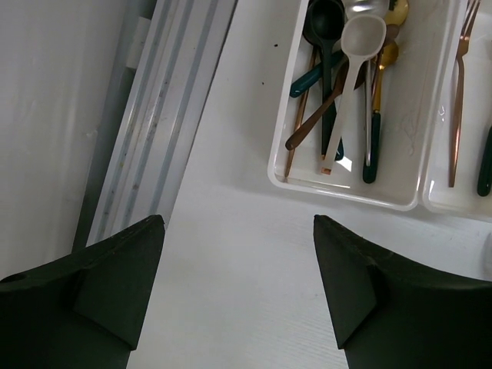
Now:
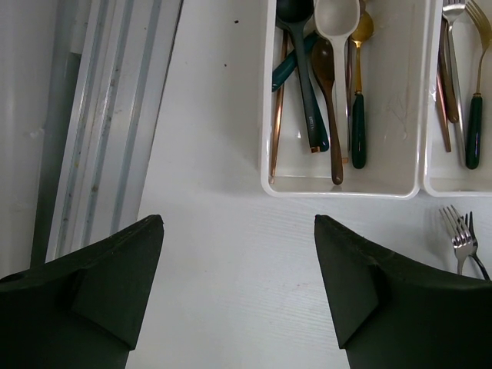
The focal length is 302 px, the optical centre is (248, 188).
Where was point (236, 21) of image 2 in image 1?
[275, 45]
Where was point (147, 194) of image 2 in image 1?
[183, 193]
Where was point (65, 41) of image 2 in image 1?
[123, 58]
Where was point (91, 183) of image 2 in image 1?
[133, 181]
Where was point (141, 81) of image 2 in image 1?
[186, 94]
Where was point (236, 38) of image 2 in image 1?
[272, 60]
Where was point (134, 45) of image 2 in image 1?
[183, 63]
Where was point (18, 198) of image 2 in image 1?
[69, 190]
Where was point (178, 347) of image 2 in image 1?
[198, 340]
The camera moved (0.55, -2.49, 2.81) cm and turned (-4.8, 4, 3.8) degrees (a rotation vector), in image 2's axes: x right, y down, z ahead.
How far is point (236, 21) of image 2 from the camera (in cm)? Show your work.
Same point in image 1: (275, 45)
Lens distortion: small
With the camera's turn undone = (275, 45) rotated by (4.8, -4, -3.8) degrees = (244, 12)
Shift in y = 12 - 21 = -9 px, too small to triangulate
Depth ≈ 33.0 cm
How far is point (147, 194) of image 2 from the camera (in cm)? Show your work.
Same point in image 1: (183, 193)
Lens distortion: small
With the camera's turn undone = (183, 193) rotated by (4.8, -4, -3.8) degrees = (160, 173)
Shift in y = 173 - 194 = -21 px
Pixels from centre = 173 - 188 = -15 px
Depth = (focal length × move down - pixels from centre × move ahead) / shift = (302 × (-2.49) - (-15) × 2.81) / (-21) = (-751.98 - (-42.15)) / (-21) = -709.83 / (-21) = 33.8 cm
